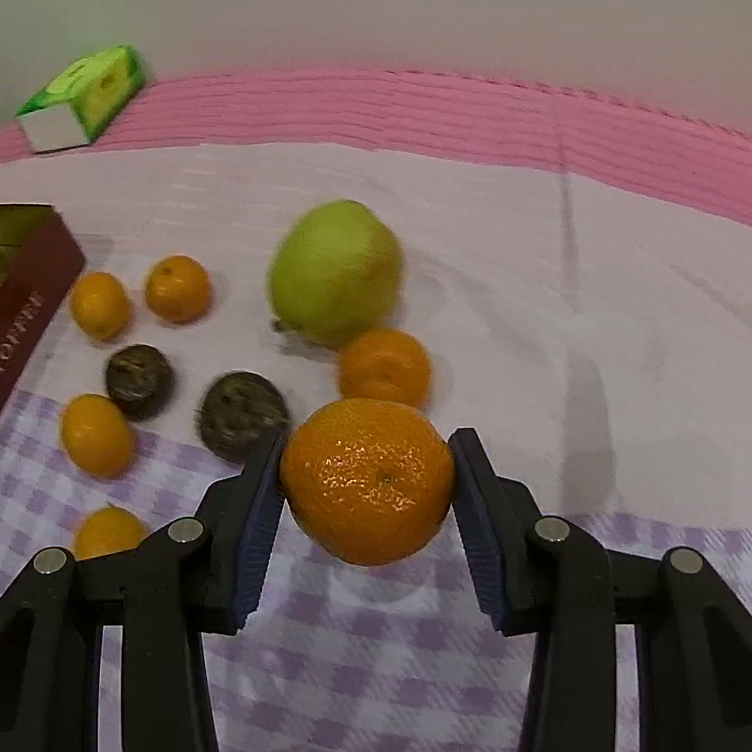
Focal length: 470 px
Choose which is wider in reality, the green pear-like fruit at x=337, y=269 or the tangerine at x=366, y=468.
green pear-like fruit
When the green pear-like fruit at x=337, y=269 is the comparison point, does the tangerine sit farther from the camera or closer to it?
closer
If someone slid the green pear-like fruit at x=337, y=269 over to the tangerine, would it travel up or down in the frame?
down
